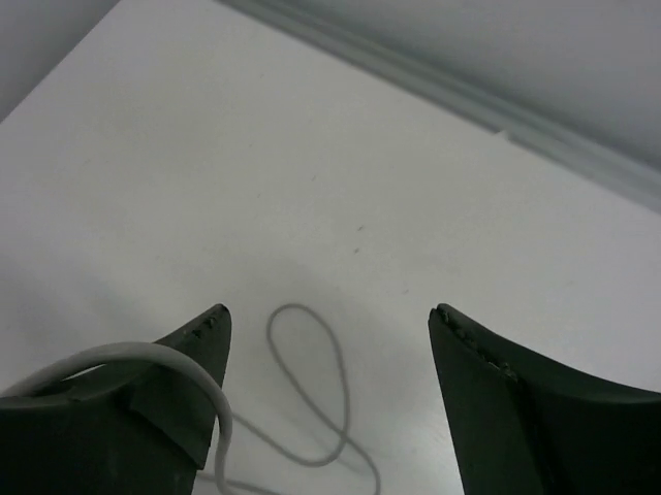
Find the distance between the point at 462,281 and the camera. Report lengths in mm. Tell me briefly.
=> 423 millimetres or so.
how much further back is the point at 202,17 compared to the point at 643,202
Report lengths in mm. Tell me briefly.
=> Close to 175 millimetres.
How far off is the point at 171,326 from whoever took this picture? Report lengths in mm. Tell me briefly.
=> About 455 millimetres.
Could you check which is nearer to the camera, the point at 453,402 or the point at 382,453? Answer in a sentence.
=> I'd say the point at 453,402.
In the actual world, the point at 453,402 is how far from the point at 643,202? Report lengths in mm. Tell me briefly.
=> Best guess: 434 millimetres.
